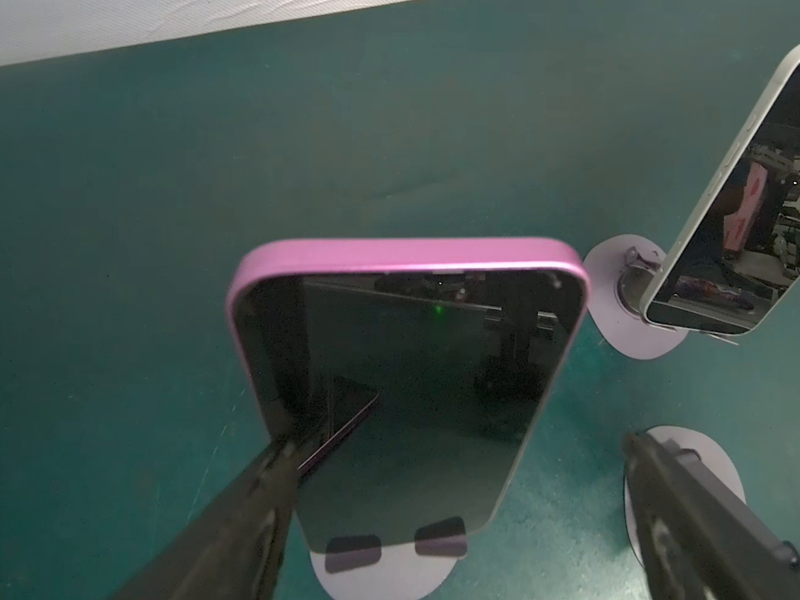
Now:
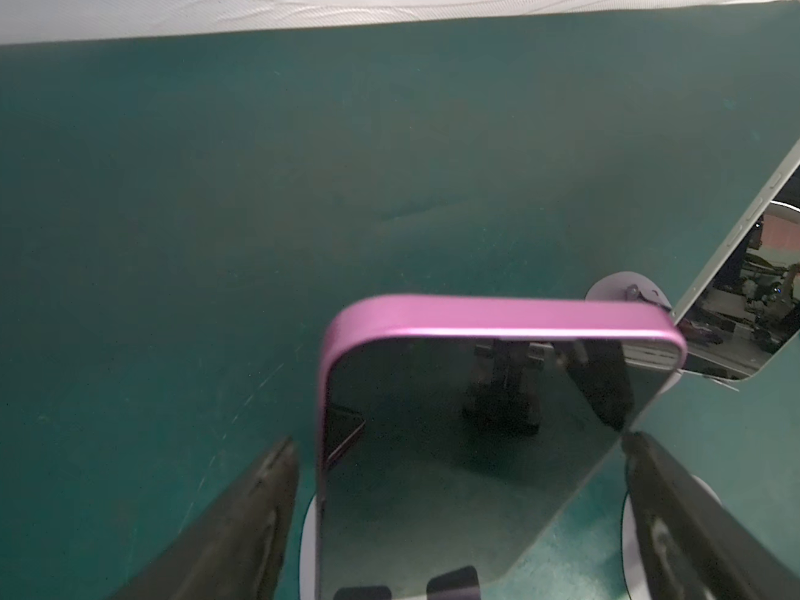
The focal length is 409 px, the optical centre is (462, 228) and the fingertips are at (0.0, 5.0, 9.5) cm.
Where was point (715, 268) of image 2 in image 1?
[705, 220]
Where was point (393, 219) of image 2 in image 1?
[385, 199]
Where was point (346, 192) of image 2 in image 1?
[338, 176]
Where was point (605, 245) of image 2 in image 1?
[606, 211]
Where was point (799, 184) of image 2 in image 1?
[774, 127]
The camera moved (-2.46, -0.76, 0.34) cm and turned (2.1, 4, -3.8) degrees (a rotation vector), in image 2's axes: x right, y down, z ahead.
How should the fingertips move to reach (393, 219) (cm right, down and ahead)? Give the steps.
In image 1: (385, 199)
Lens distortion: small
With the camera's turn undone = (385, 199) rotated by (-2.1, -4, 3.8) degrees = (357, 208)
Parallax in x = 357 − 393 = -36 px
Pixels from centre = 357 − 462 = -105 px
Depth = (focal length × move right − pixels from centre × move ahead) / parallax = (409 × (-2.46) − (-105) × 0.34) / (-36) = (-1006.14 − (-35.7)) / (-36) = -970.44 / (-36) = 27.0 cm
Right of the camera = (x − centre x) × depth / focal length = (393 − 462) × 27.0 / 409 = -4.6 cm
Down from the camera = (y − centre y) × depth / focal length = (219 − 228) × 27.0 / 409 = -0.6 cm
From the fingertips = (right, down, depth) − fingertips = (-4.6, -0.6, 27.0) − (0.0, 5.0, 9.5) = (-4.6, -5.6, 17.5) cm
Would the fingertips close on that exact spot? no
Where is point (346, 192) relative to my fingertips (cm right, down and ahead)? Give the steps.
In image 1: (338, 176)
Lens distortion: small
With the camera's turn undone = (338, 176) rotated by (-2.1, -4, 3.8) degrees = (310, 181)
Parallax in x = 310 − 346 = -36 px
Pixels from centre = 310 − 462 = -152 px
Depth = (focal length × move right − pixels from centre × move ahead) / parallax = (409 × (-2.46) − (-152) × 0.34) / (-36) = (-1006.14 − (-51.68)) / (-36) = -954.46 / (-36) = 26.5 cm
Right of the camera = (x − centre x) × depth / focal length = (346 − 462) × 26.5 / 409 = -7.5 cm
Down from the camera = (y − centre y) × depth / focal length = (192 − 228) × 26.5 / 409 = -2.3 cm
From the fingertips = (right, down, depth) − fingertips = (-7.5, -2.3, 26.5) − (0.0, 5.0, 9.5) = (-7.5, -7.3, 17.0) cm
Would the fingertips close on that exact spot? no
